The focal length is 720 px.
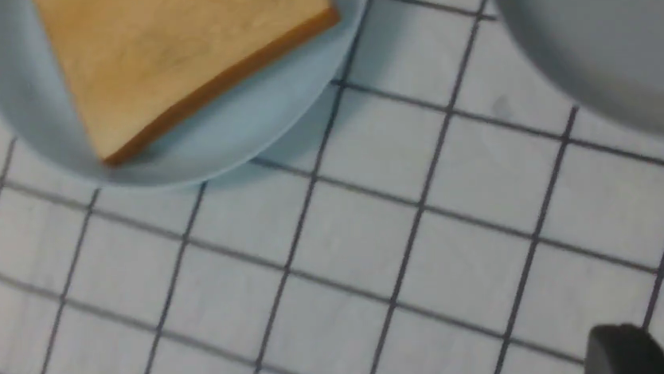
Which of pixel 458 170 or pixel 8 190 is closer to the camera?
pixel 458 170

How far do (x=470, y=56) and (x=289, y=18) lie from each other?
7.8 cm

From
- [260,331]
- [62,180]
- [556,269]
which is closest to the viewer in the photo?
[556,269]

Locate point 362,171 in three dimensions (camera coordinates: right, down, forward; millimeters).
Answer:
(13, -7, 311)

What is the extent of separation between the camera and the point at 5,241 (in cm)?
34.8

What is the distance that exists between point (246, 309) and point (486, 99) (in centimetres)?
13.7

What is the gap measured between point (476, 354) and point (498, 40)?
0.13m

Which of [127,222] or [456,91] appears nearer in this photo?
[456,91]

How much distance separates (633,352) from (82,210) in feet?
0.95

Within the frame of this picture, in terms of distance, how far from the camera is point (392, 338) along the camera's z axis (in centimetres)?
29.9

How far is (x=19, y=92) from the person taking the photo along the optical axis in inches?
13.46

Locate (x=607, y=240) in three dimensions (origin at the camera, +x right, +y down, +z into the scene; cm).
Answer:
(11.0, 2.1, 28.4)

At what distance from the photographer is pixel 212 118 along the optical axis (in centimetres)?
32.8

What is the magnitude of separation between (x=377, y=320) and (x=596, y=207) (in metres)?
0.10

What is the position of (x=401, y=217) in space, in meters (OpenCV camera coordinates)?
(0.030, 0.013, 0.305)

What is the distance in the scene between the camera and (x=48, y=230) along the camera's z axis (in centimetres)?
34.4

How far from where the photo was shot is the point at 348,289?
0.31 m

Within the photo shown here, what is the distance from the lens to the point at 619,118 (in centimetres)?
28.0

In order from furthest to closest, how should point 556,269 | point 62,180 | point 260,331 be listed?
point 62,180
point 260,331
point 556,269

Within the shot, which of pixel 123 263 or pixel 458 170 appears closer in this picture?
pixel 458 170

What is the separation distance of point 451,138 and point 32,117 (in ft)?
0.63

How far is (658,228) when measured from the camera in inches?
11.02

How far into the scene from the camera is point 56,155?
1.088 ft
